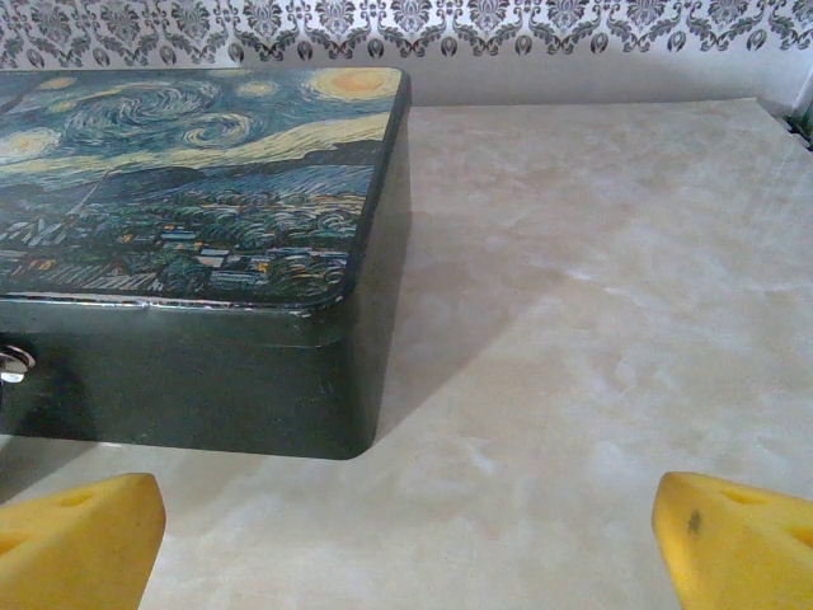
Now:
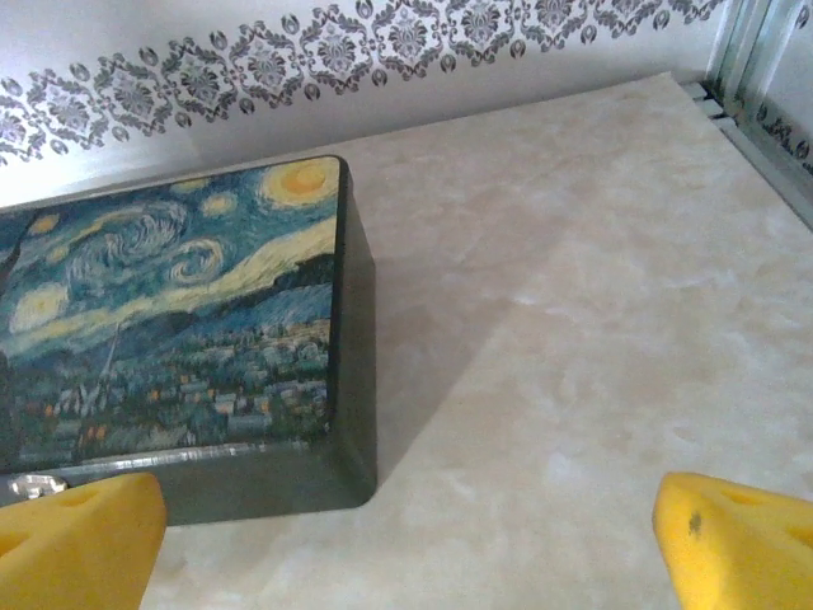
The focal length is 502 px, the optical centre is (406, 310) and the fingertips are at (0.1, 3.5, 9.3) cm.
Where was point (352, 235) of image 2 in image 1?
[403, 142]
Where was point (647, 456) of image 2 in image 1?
[722, 463]
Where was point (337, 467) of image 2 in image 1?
[335, 381]
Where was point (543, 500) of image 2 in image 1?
[583, 491]
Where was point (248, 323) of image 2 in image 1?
[263, 188]
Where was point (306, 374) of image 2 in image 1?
[324, 243]
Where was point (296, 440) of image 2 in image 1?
[295, 308]
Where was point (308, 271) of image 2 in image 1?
[347, 152]
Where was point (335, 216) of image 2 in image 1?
[389, 113]
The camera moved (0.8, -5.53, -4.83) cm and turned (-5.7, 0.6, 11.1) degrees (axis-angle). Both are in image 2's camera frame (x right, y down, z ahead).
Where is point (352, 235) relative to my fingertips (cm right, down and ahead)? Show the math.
Match in image 1: (403, 142)
Lens distortion: small
Corrected for the turn = (403, 142) rotated by (5.7, -0.6, -11.1) degrees = (359, 89)
Shift in y = 89 - 235 = -146 px
Pixels from centre = 89 - 310 = -221 px
Depth = (focal length · move down - pixels from centre · move ahead) / shift = (502 · (-5.53) - (-221) · (-4.83)) / (-146) = (-2776.06 - 1067.43) / (-146) = -3843.49 / (-146) = 26.3 cm
Right of the camera = (x - centre x) · depth / focal length = (352 - 406) · 26.3 / 502 = -2.8 cm
Down from the camera = (y - centre y) · depth / focal length = (235 - 310) · 26.3 / 502 = -3.9 cm
From the fingertips = (right, down, depth) - fingertips = (-2.8, -3.9, 26.3) - (0.1, 3.5, 9.3) = (-2.9, -7.4, 17.0) cm
Is that point where the fingertips would close? no
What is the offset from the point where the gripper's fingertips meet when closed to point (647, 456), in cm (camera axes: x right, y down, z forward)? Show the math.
Match in image 1: (722, 463)
Lens distortion: small
Corrected for the turn = (722, 463) rotated by (5.7, -0.6, -11.1) degrees = (727, 348)
Shift in y = 348 - 456 = -108 px
Pixels from centre = 348 - 310 = 38 px
Depth = (focal length · move down - pixels from centre · move ahead) / shift = (502 · (-5.53) - 38 · (-4.83)) / (-108) = (-2776.06 - (-183.54)) / (-108) = -2592.52 / (-108) = 24.0 cm
Right of the camera ≈ 11.7 cm
Down from the camera ≈ 7.1 cm
From the fingertips = (right, down, depth) - fingertips = (11.7, 7.1, 24.0) - (0.1, 3.5, 9.3) = (11.6, 3.6, 14.7) cm
Is that point where the fingertips would close? no
